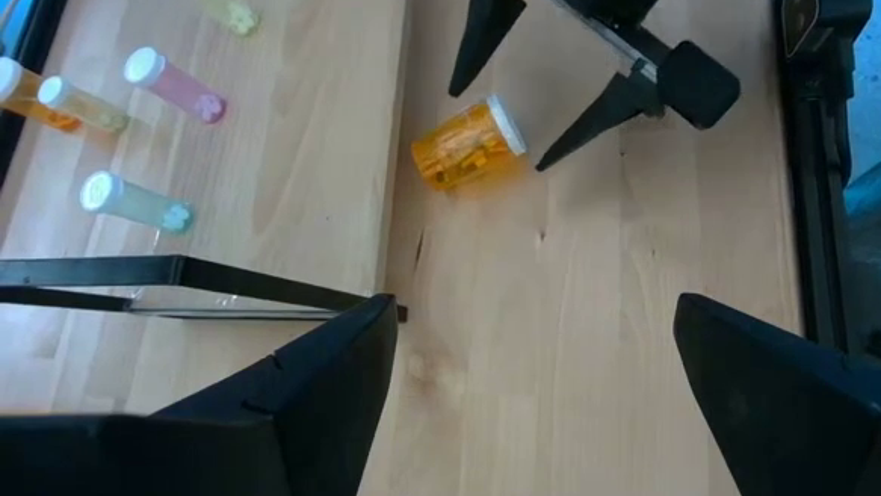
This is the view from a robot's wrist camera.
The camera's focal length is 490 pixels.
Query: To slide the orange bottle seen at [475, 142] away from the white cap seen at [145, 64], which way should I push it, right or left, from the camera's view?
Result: right
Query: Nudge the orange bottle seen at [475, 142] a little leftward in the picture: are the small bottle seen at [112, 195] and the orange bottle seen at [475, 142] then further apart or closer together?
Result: closer together
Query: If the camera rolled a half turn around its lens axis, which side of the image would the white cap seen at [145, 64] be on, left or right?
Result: right
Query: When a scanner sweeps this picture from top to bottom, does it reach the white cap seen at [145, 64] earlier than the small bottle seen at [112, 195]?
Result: yes
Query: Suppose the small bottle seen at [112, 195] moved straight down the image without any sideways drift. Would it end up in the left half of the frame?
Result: yes
